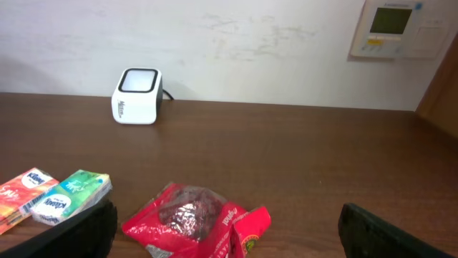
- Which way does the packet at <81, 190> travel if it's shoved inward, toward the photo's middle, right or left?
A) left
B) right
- B) right
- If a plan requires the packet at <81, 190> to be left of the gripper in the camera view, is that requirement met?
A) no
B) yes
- B) yes
